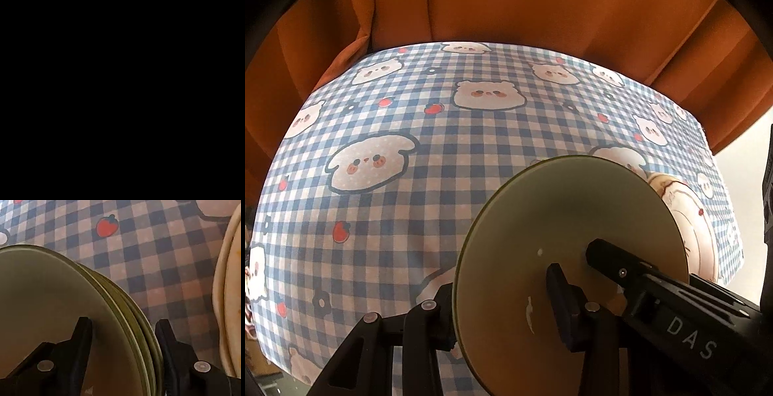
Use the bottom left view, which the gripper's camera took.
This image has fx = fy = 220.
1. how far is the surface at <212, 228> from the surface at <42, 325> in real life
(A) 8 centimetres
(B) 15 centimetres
B
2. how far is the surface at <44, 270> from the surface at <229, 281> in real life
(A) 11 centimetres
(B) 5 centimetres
A
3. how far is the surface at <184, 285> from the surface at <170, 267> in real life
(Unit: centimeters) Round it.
2 centimetres
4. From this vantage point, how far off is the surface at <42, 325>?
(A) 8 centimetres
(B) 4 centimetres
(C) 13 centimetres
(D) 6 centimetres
C
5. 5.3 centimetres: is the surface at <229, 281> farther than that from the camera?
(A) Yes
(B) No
A
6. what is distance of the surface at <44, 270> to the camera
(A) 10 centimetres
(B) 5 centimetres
A
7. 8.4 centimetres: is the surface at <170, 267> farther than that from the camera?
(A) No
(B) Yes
B
